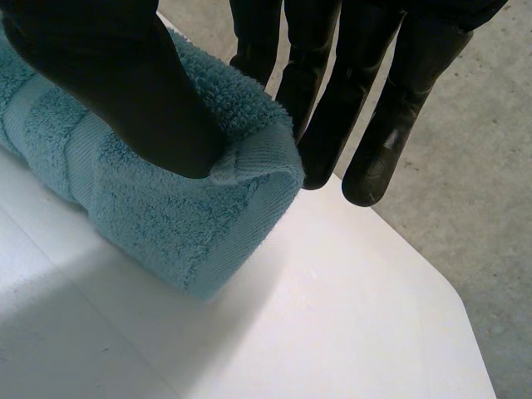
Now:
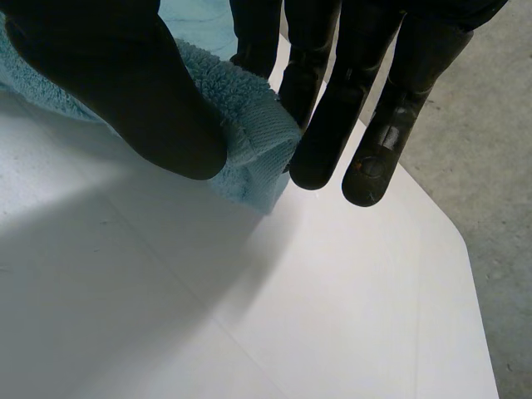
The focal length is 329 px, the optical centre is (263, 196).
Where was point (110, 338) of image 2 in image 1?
out of view
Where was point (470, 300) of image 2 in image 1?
[477, 365]
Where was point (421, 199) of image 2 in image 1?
[412, 257]
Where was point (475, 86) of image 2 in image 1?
[448, 148]
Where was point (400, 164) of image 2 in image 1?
[387, 223]
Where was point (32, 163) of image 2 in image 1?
[33, 293]
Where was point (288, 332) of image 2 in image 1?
out of view
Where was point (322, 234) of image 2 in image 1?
[323, 318]
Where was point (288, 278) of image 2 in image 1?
[295, 376]
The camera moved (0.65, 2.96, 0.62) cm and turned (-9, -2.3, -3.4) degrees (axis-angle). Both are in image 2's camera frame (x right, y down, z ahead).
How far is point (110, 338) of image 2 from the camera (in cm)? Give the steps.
Same point in image 1: out of view, so can't triangulate
Depth ≈ 13.1 cm
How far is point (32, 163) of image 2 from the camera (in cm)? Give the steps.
Same point in image 1: (33, 293)
Lens distortion: small
With the camera's turn undone = (33, 293) rotated by (9, 2.3, 3.4) degrees = (55, 225)
Shift in y = 225 - 163 = 62 px
Pixels from centre = 225 - 196 = 29 px
Depth = (focal length × move down - pixels from centre × move ahead) / shift = (329 × 2.96 - 29 × 0.62) / 62 = (973.84 - 17.98) / 62 = 955.86 / 62 = 15.4 cm
